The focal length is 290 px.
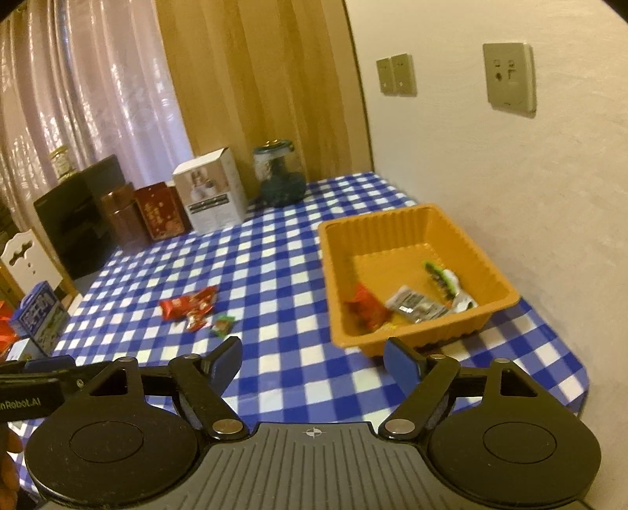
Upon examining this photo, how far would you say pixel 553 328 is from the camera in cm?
27.8

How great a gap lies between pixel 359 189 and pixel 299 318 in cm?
46.1

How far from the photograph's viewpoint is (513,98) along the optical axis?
23.9 cm

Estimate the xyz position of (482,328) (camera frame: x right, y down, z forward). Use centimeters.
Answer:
(21.0, 7.1, 31.5)

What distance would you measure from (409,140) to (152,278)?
25.37 inches

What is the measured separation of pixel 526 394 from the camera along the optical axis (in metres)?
0.064

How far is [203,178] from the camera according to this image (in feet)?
2.091

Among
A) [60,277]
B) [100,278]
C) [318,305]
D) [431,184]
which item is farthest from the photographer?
[60,277]

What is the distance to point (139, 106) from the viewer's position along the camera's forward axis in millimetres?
1232

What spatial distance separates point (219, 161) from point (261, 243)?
0.733 ft

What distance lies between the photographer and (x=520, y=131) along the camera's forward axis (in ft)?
0.842

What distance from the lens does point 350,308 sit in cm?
34.7

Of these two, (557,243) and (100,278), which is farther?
(100,278)

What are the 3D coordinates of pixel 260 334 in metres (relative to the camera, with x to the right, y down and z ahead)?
(-0.073, 0.087, 0.396)

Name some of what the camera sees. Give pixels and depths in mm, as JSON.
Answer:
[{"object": "grey packet", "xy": [416, 306], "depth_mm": 344}, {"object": "orange tray", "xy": [397, 228], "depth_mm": 480}, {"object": "red packet", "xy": [365, 308], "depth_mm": 344}, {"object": "green packet", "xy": [442, 277], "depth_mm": 367}]

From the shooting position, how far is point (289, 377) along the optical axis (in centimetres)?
32.7

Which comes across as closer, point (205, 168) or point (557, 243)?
point (557, 243)

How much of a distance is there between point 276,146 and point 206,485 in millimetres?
718
